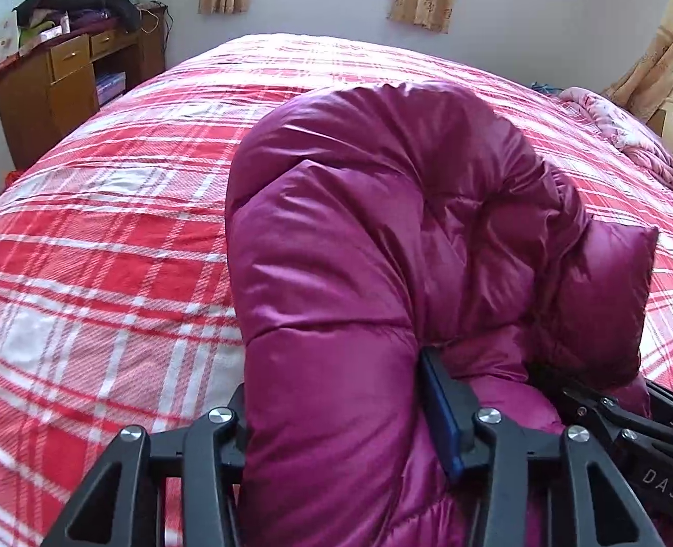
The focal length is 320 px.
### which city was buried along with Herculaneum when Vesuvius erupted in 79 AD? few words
Pompeii, in Roman Italy

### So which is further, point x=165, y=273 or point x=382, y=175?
point x=165, y=273

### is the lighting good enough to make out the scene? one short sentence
Yes, it's bright enough to see everything clearly.

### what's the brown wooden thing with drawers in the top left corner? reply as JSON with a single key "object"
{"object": "desk"}

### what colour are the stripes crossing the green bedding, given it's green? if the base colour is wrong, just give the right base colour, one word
Red

